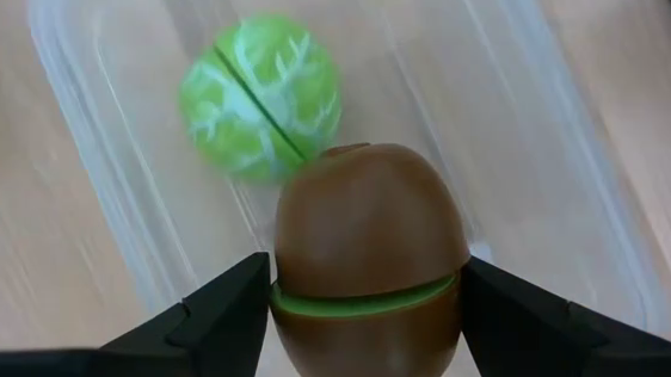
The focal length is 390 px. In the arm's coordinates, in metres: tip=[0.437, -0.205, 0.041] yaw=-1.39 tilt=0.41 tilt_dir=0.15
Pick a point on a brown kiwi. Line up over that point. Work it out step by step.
Brown kiwi: at (365, 263)
Where the gripper would land: (366, 273)
Error right in the picture: about -0.002 m
Error up in the picture: about 0.005 m
Picture right, in the arm's axes = (cos(yaw), sin(yaw)) = (cos(-1.39), sin(-1.39)) = (0.180, -0.984)
Picture up, in the arm's axes = (-sin(yaw), cos(yaw)) = (0.984, 0.180)
Move = error right * picture right + error up * picture up = -0.002 * (0.180, -0.984) + 0.005 * (0.984, 0.180) = (0.005, 0.003) m
New position = tip + move = (0.437, -0.205) + (0.005, 0.003) = (0.442, -0.202) m
Distance to move = sqrt(0.005^2 + 0.003^2) = 0.006 m
Lined up before moving (within 0.02 m)? 0.006 < 0.02, so yes
